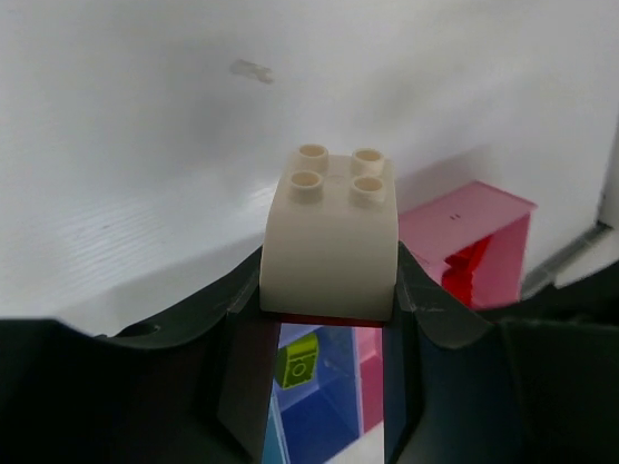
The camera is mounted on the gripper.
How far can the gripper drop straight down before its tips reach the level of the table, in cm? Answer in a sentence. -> The drop is 17.1 cm.
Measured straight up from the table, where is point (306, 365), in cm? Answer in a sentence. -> Its height is 2.5 cm.
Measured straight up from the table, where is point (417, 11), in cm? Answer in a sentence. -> It's 0.0 cm up.
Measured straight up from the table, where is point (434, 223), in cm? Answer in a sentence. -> It's 3.1 cm up.
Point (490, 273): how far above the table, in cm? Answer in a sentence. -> Its height is 3.4 cm.
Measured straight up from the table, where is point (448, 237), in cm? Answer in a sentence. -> Its height is 5.8 cm.
